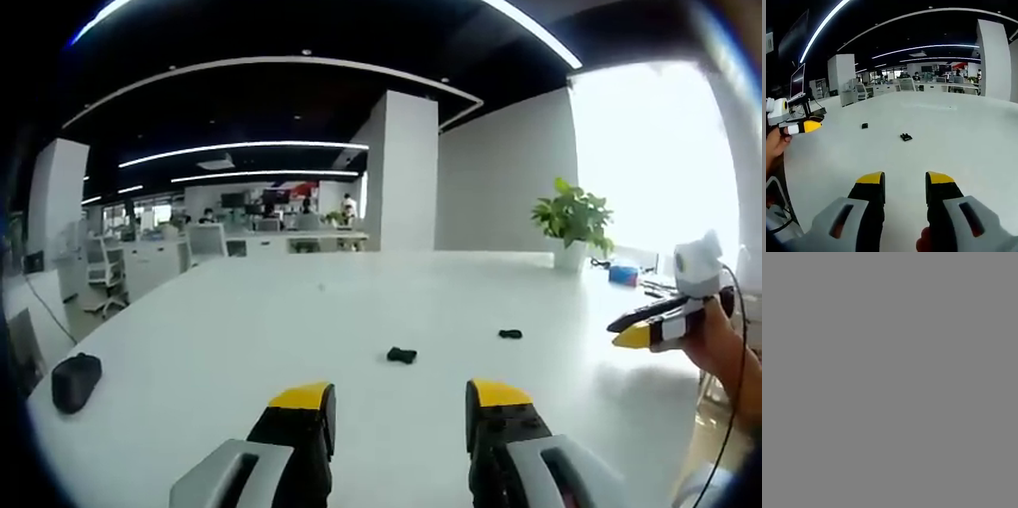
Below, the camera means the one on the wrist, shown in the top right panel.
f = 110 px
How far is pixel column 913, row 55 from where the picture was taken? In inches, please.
Pixel column 913, row 55 sits about 184.0 inches away.
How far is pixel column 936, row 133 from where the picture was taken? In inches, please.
Pixel column 936, row 133 sits about 10.2 inches away.
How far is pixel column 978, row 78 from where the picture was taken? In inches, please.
Pixel column 978, row 78 sits about 141.8 inches away.
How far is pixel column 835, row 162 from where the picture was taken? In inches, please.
Pixel column 835, row 162 sits about 8.0 inches away.
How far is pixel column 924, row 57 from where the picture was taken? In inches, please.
Pixel column 924, row 57 sits about 183.3 inches away.
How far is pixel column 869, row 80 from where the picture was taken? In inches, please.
Pixel column 869, row 80 sits about 210.7 inches away.
